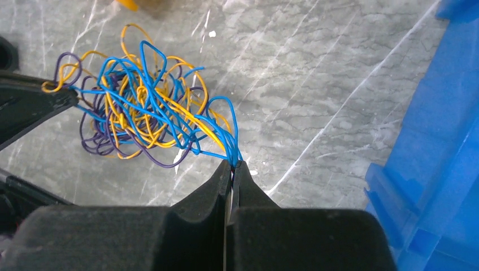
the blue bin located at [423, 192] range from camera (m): 0.118
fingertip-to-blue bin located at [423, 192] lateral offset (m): right: 0.093
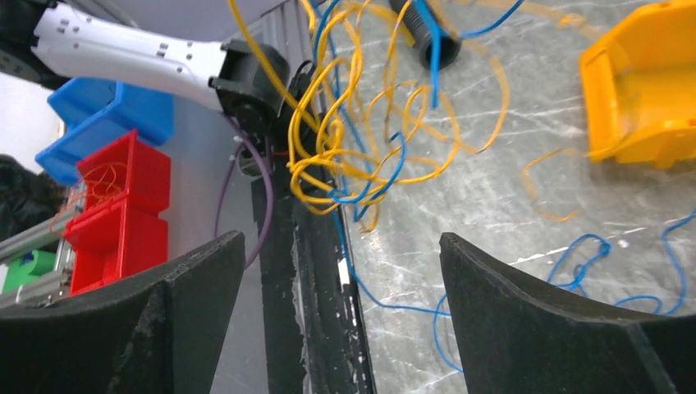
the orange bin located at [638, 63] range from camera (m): 0.343
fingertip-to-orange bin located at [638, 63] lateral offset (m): right: 0.282
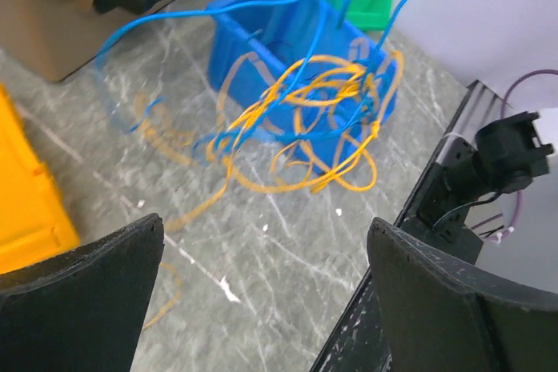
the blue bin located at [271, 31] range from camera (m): 0.519
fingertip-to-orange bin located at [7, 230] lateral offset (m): left: 0.251
